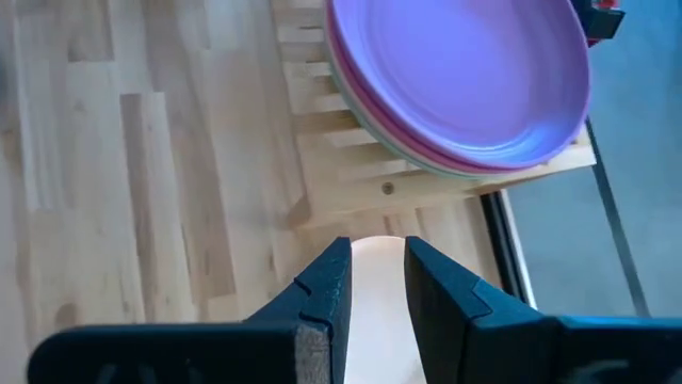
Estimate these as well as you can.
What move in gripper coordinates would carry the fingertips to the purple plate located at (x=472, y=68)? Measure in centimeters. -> right 8, up 5, forward 16
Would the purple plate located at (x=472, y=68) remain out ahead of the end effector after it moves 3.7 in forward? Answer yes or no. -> Yes.
